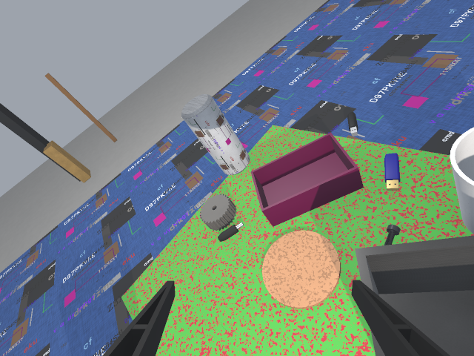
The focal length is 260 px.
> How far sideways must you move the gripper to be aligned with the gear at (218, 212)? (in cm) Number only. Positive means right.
-4.2
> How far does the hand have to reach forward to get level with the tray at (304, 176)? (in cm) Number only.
26.5
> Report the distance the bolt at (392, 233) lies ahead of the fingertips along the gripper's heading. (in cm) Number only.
14.5
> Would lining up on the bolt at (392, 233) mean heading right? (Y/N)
Y
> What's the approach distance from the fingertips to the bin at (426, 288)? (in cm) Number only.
9.5
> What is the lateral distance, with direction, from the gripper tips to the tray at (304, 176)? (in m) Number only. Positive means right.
0.080
